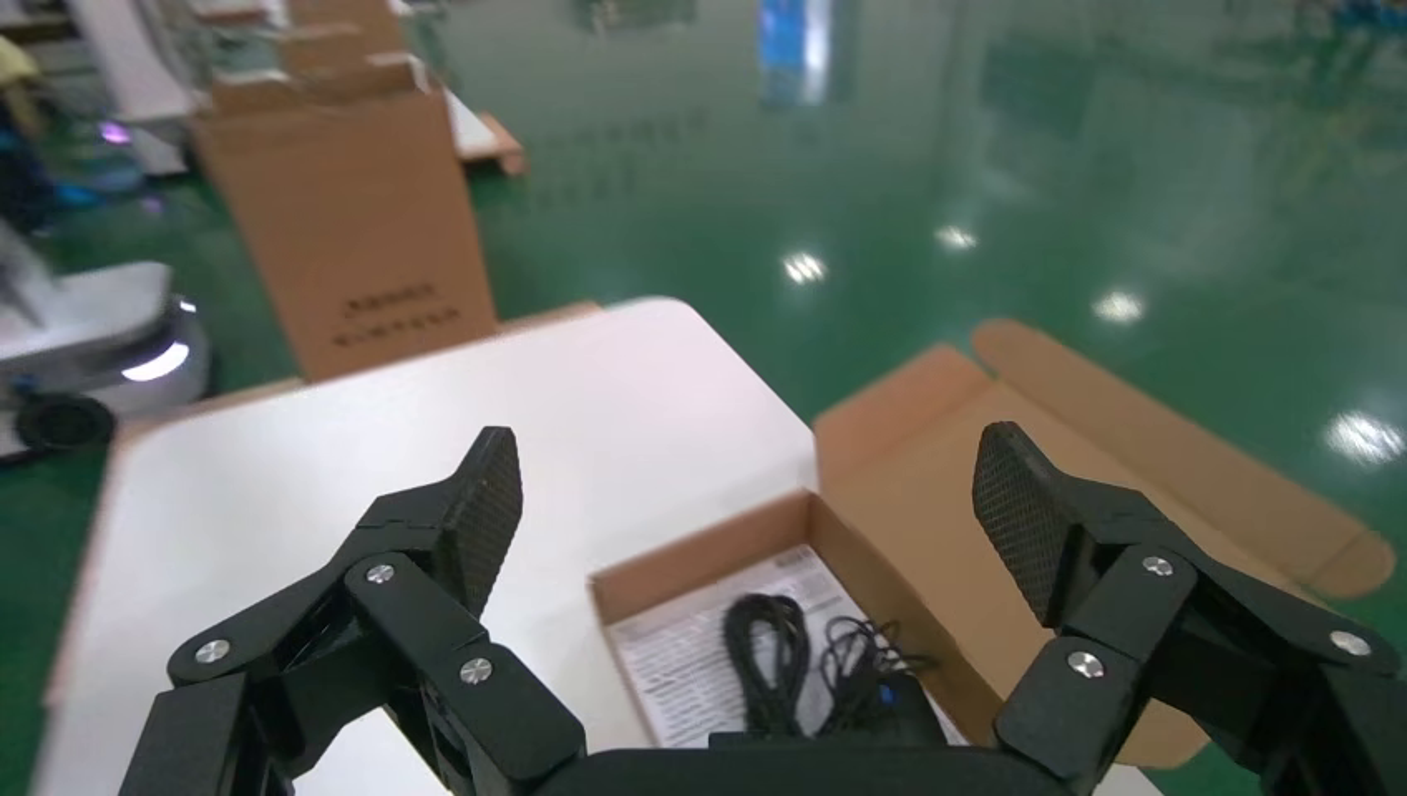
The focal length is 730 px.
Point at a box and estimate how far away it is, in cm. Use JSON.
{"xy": [324, 141], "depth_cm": 132.9}
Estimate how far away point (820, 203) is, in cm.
301.2
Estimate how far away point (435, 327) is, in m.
1.648
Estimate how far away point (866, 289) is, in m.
2.498
